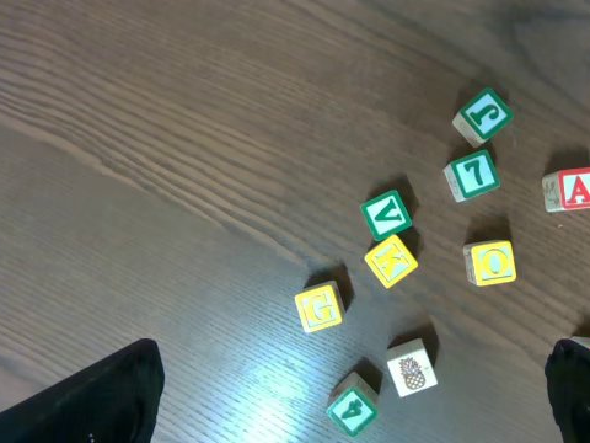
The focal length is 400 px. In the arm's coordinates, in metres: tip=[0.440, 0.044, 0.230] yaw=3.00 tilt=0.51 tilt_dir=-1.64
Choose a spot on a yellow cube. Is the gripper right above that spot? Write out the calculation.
Yellow cube: at (390, 260)
Spot straight below the gripper: (360, 277)
Gap right in the image ≈ 0.023 m
Gap up in the image ≈ 0.015 m
Image right, in the arm's axes = (cos(yaw), sin(yaw)) = (cos(3.00), sin(3.00)) = (-0.990, 0.141)
Image up, in the arm's axes = (-sin(yaw), cos(yaw)) = (-0.141, -0.990)
Move = gap right × image right + gap up × image up = 0.023 × (-0.990, 0.141) + 0.015 × (-0.141, -0.990) = (-0.025, -0.012) m
New position = tip + move = (0.440, 0.044) + (-0.025, -0.012) = (0.415, 0.032) m
Distance to move = √((-0.025)² + (-0.012)²) = 0.028 m
Lined up (within 0.02 m)? 0.028 ≥ 0.02, so no
